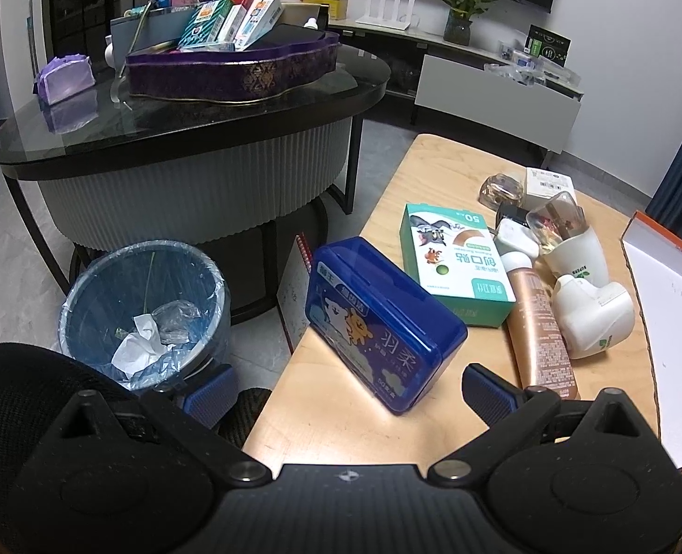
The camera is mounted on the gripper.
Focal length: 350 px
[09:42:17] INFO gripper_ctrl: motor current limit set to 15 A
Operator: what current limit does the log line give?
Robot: 15 A
Operator: Which would the camera see as farther away: the lined waste bin at (143,310) or the wooden table at (353,426)? Reply in plain English.
Robot: The lined waste bin is more distant.
Operator: Compute the norm of the vector from the wooden table at (353,426) to the blue plastic box at (383,322). Answer in cm. Round it. Reply in plain English.
Robot: Looks like 7 cm.
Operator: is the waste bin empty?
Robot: no, there's some rubbish in it
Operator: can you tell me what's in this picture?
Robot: a gripper is reaching over a light wooden table with a blue plastic box, a green and white box, a brown tube and some white bottles, with a lined bin and a dark round-edged table off to the left.
Operator: Give the depth of the copper tube at (539,328) relative to the camera. Answer in cm. Round it. Reply in plain English.
Robot: It's about 22 cm away.
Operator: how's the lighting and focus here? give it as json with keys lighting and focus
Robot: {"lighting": "bright indoor light", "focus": "mostly clear"}
